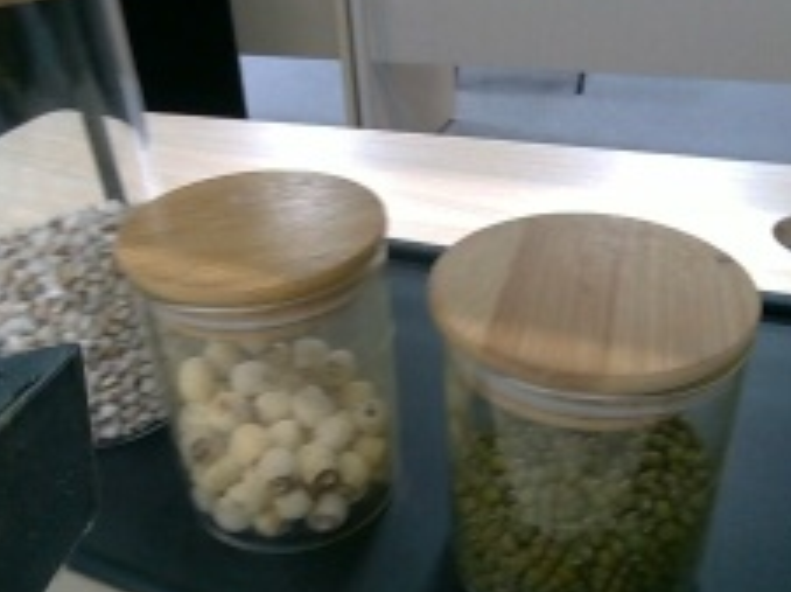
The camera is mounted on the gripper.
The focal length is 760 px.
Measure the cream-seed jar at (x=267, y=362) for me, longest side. 11.2 centimeters.
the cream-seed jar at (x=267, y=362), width 6.5 centimeters.
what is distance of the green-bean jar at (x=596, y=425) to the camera 16.2 centimeters.
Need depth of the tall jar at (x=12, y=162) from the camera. 22.2 centimeters.
